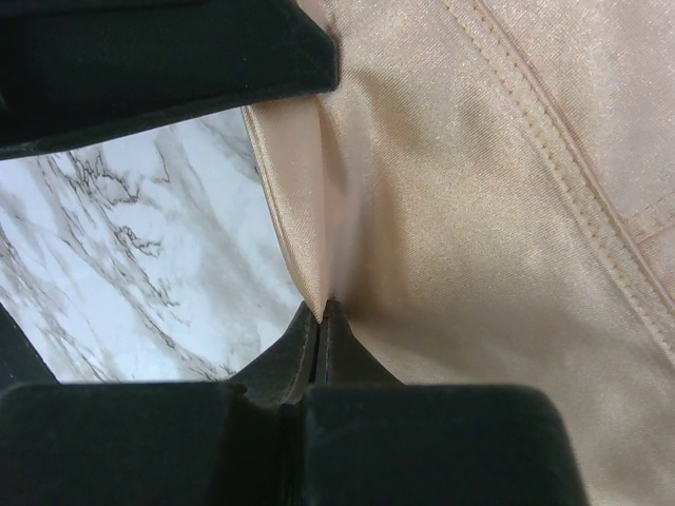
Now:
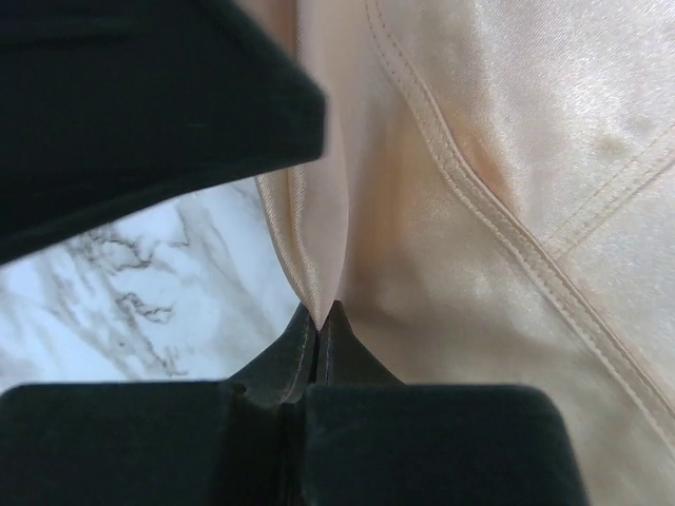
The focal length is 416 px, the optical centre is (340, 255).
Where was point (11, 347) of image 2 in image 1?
[38, 271]
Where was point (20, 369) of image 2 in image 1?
[48, 290]
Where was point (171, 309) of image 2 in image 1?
[160, 243]
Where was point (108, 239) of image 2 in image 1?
[101, 174]
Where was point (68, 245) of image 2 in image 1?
[69, 178]
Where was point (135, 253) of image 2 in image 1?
[125, 188]
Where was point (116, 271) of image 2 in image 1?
[111, 205]
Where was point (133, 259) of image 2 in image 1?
[124, 194]
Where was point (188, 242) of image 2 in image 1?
[168, 179]
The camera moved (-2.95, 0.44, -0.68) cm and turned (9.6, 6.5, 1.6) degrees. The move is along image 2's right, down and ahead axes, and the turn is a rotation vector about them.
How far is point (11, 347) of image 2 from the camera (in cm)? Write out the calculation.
In image 1: (38, 271)
Lens distortion: small
With the camera's turn undone = (38, 271) rotated by (-9.6, -6.5, -1.6) degrees = (-48, 357)
Shift in x = -48 - 11 = -59 px
Pixels from centre = -48 - 340 = -388 px
Depth = (focal length · move right - pixels from centre · move ahead) / shift = (416 · (-2.95) - (-388) · (-0.68)) / (-59) = (-1227.2 - 263.84) / (-59) = -1491.04 / (-59) = 25.3 cm
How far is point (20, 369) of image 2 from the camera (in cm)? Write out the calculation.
In image 1: (48, 290)
Lens distortion: small
With the camera's turn undone = (48, 290) rotated by (-9.6, -6.5, -1.6) degrees = (-38, 379)
Shift in x = -38 - 20 = -58 px
Pixels from centre = -38 - 340 = -378 px
Depth = (focal length · move right - pixels from centre · move ahead) / shift = (416 · (-2.95) - (-378) · (-0.68)) / (-58) = (-1227.2 - 257.04) / (-58) = -1484.24 / (-58) = 25.6 cm
